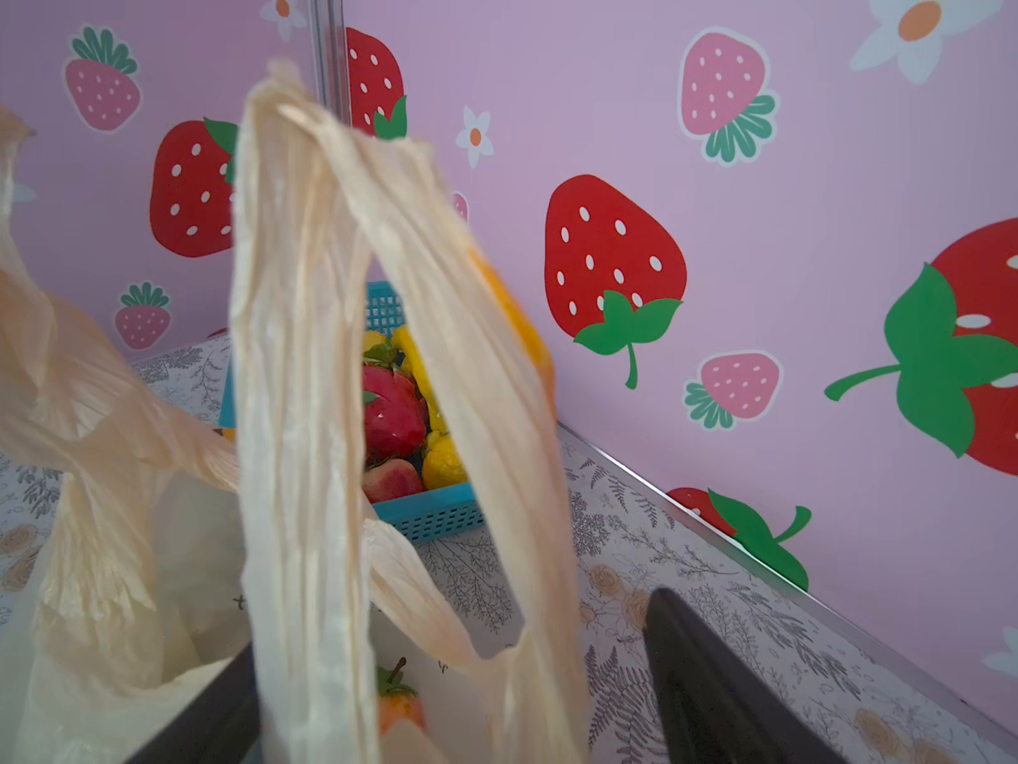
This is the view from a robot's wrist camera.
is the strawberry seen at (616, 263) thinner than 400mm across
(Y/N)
Y

